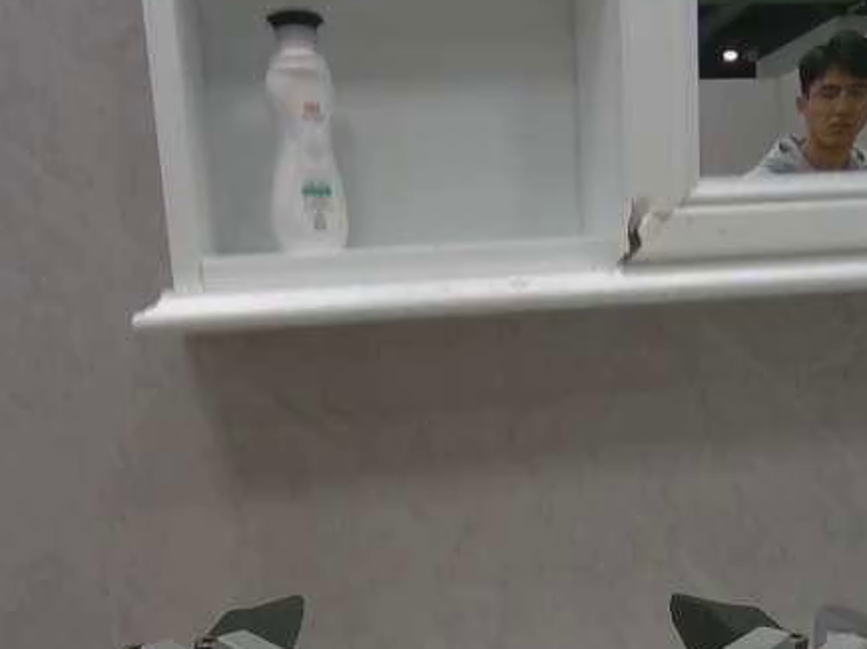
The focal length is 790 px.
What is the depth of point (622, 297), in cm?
48.0
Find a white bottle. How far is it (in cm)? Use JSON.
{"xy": [309, 202], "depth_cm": 48.8}
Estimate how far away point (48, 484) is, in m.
0.566
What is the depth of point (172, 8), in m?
0.439
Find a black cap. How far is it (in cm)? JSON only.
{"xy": [291, 16], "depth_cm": 48.1}
